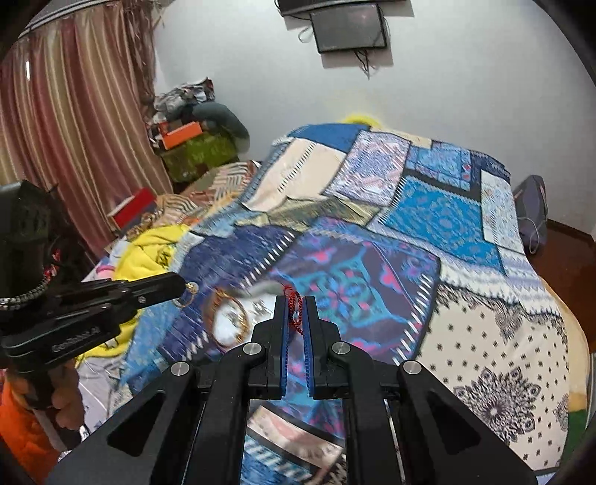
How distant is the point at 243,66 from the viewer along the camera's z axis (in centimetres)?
122.6

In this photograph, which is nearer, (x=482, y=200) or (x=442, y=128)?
(x=482, y=200)

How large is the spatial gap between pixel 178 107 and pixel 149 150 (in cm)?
44.6

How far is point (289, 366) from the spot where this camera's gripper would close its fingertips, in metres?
0.11

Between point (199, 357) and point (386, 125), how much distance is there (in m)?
1.42

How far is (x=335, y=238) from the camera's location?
0.31 meters

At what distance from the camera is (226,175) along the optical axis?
42.19 inches

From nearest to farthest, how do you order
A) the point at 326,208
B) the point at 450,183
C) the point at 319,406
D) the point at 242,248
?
the point at 319,406 → the point at 242,248 → the point at 326,208 → the point at 450,183

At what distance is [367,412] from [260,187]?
57.0 cm

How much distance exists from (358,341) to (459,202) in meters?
0.46

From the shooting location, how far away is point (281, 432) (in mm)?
158

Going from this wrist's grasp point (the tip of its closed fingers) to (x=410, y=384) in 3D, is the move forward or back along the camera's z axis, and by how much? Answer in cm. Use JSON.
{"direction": "back", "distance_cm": 7.4}

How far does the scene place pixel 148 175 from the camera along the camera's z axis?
5.028ft

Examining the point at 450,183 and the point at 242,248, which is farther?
the point at 450,183

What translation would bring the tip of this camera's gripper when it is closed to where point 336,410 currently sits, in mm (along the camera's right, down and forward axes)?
(40, 113, 40)

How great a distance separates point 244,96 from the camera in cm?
140.2

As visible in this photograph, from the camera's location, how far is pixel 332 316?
0.778 ft

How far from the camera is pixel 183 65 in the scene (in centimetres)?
134.3

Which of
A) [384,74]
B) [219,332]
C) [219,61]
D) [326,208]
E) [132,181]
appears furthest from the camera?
[132,181]

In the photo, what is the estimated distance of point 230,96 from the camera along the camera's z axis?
1.43m

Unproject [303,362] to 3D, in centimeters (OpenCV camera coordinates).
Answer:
(1.3, 11.5, 21.0)

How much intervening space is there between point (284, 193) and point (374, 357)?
0.45m

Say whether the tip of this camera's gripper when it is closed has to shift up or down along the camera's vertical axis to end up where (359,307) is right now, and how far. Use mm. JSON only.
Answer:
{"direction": "down", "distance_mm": 28}

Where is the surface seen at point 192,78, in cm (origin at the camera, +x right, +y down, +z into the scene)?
(-82.5, -141.3, 141.2)

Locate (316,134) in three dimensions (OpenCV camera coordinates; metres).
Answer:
(0.081, -0.353, 0.660)

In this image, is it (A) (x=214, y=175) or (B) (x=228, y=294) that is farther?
(A) (x=214, y=175)

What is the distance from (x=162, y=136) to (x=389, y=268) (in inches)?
68.50
